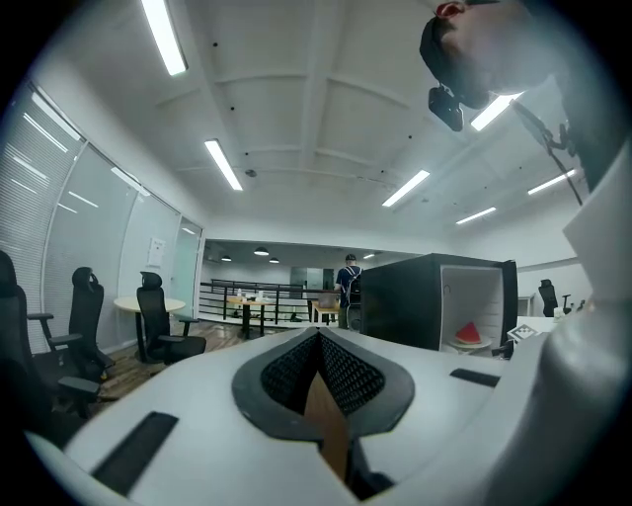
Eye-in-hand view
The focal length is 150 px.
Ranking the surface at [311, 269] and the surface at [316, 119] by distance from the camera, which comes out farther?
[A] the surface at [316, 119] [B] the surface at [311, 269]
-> B
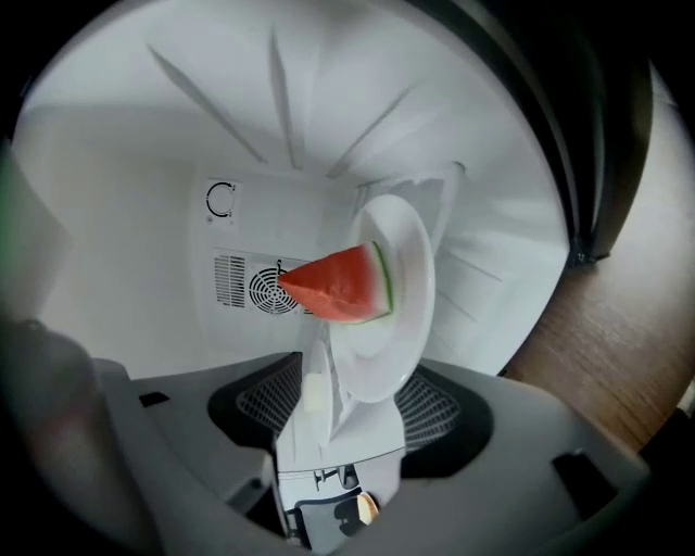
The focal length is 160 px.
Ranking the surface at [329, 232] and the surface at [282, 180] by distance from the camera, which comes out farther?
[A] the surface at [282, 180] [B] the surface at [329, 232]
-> B
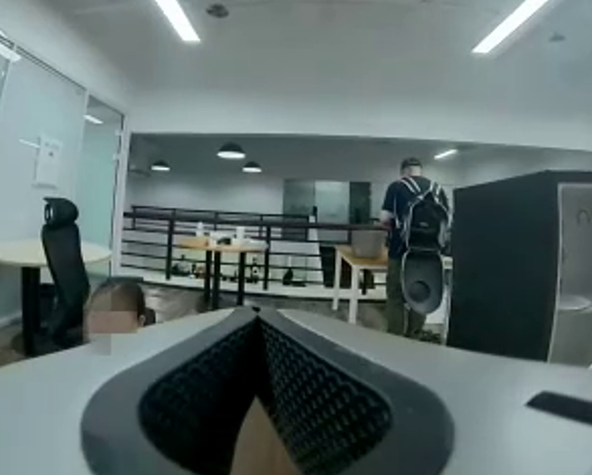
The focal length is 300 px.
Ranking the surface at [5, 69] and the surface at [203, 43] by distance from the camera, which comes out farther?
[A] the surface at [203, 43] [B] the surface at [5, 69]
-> A
